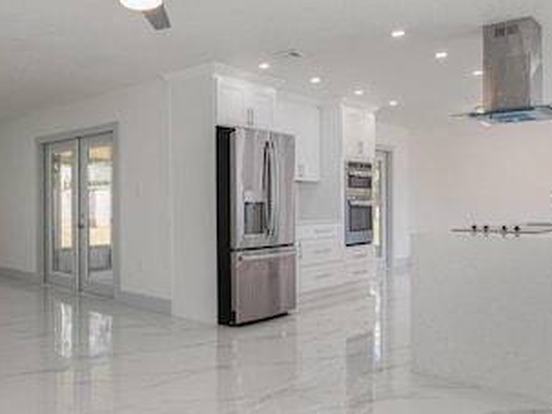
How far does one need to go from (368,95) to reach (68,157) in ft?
13.4

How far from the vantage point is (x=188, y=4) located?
3.86 meters

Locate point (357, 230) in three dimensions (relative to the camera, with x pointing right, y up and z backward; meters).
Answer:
(1.08, -0.33, -8.13)

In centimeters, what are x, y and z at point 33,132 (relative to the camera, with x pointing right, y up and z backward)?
(-359, 111, -793)

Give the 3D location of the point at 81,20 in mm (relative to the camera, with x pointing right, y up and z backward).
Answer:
(-1462, 1394, -4058)

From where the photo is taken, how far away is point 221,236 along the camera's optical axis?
5.45m

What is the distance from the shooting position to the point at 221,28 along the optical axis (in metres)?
4.42

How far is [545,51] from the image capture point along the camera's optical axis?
5.68m

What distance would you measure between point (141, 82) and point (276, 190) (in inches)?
79.1

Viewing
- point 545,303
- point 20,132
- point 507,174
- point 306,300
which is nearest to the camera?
point 545,303

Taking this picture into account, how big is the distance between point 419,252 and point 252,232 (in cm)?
185

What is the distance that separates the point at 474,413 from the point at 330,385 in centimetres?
84

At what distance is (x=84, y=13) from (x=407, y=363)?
347cm

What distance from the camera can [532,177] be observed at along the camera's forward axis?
984 centimetres

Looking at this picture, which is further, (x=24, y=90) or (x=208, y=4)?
(x=24, y=90)

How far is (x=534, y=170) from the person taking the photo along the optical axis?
981 centimetres

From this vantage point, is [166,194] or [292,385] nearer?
[292,385]

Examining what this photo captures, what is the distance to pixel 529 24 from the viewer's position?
452 cm

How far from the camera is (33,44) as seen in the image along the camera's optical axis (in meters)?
4.59

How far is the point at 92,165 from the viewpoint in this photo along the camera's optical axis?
717cm

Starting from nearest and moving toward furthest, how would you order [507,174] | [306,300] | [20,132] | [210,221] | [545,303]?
1. [545,303]
2. [210,221]
3. [306,300]
4. [20,132]
5. [507,174]

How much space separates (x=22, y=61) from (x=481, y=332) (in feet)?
14.7

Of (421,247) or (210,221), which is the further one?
(210,221)
